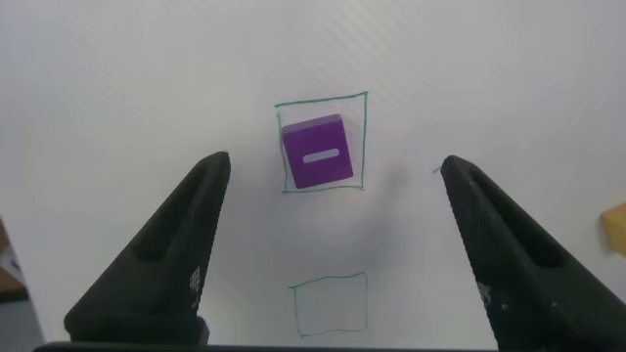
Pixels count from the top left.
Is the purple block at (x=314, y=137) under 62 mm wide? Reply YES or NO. YES
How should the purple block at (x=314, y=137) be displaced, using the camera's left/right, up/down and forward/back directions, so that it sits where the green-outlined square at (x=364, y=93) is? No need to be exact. right: 25 mm / up: 23 mm / forward: 6 mm
